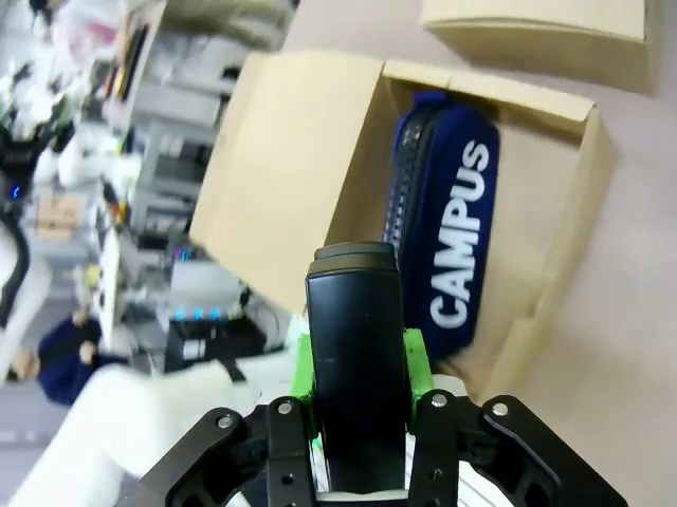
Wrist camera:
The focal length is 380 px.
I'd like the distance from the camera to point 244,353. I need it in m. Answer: 2.028 metres
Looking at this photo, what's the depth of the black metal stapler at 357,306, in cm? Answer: 11.2 centimetres
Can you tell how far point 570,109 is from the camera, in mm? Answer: 186 millimetres
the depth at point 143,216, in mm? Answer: 1716 millimetres
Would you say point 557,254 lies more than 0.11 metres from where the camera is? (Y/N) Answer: Y
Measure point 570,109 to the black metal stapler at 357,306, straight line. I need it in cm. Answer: 18.1 centimetres
